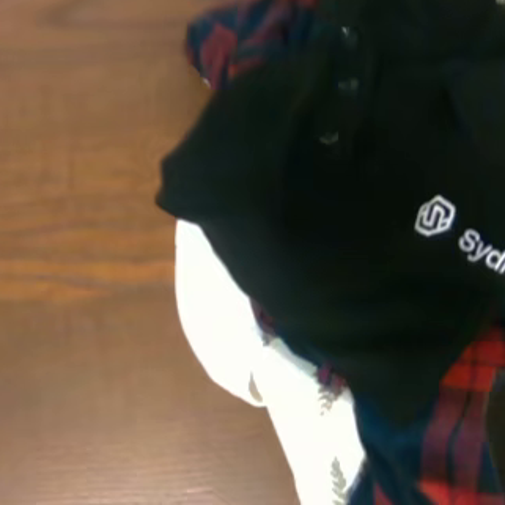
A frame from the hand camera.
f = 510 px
If the image centre were the origin and the x-axis pointed left, would the small white logo at pixel (471,241)'s x value be negative or positive? Answer in JSON.
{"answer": "negative"}

Someone who gets it wrong says the small white logo at pixel (471,241) is on which side of the gripper in the camera view, left or right? Answer in JSON.
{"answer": "left"}

